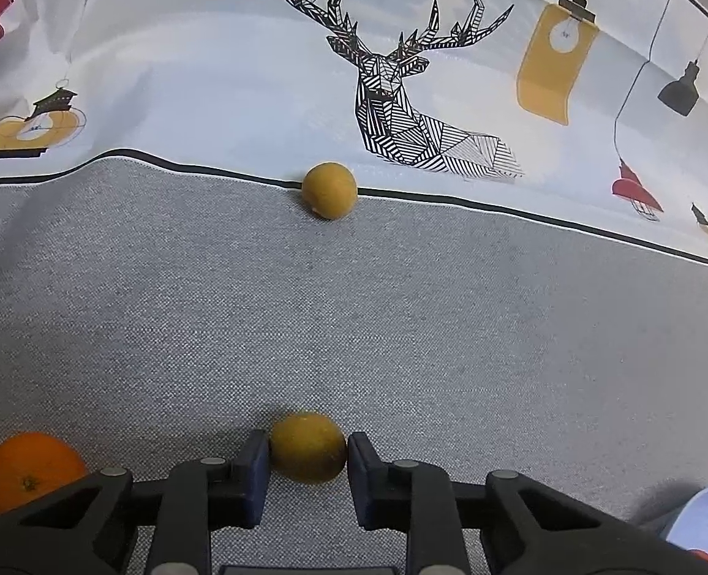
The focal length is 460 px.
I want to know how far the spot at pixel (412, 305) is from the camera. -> Approximately 22.1 centimetres
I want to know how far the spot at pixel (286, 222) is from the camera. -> Approximately 22.2 centimetres
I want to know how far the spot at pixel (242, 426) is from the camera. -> Approximately 16.5 centimetres
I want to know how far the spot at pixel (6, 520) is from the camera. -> Approximately 5.6 centimetres
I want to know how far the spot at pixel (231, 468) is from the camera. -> Approximately 10.2 centimetres
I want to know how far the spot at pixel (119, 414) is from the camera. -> Approximately 15.0 centimetres
